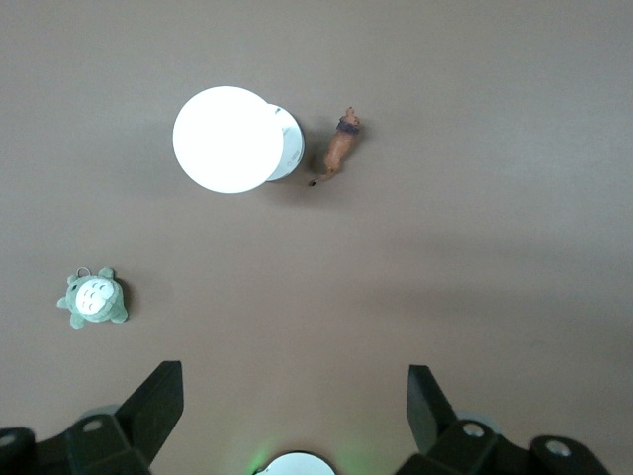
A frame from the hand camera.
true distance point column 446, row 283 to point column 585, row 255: 0.234 m.
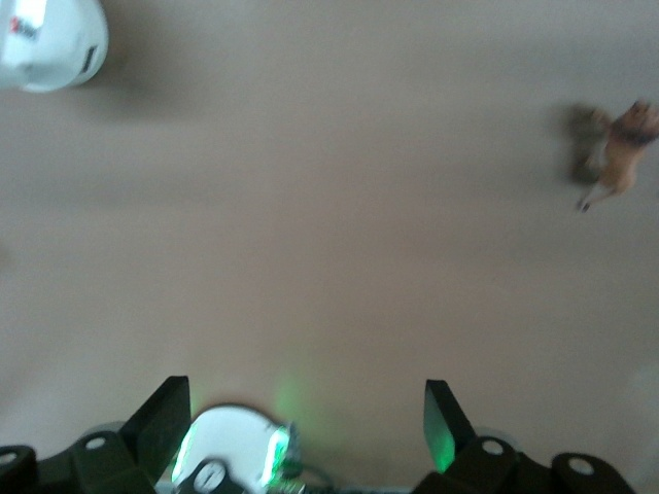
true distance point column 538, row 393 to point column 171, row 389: 0.641 m.
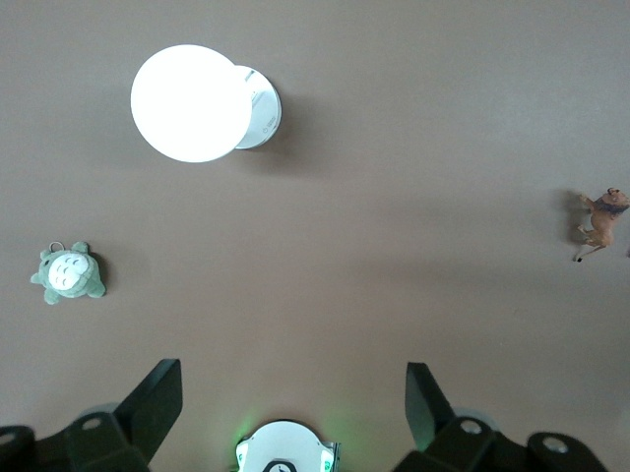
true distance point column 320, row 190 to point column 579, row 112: 0.415 m.
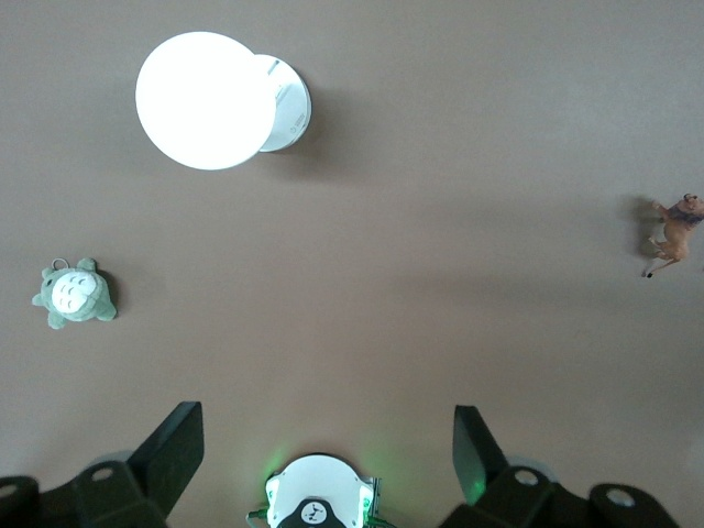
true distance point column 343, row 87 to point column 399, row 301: 0.315 m.
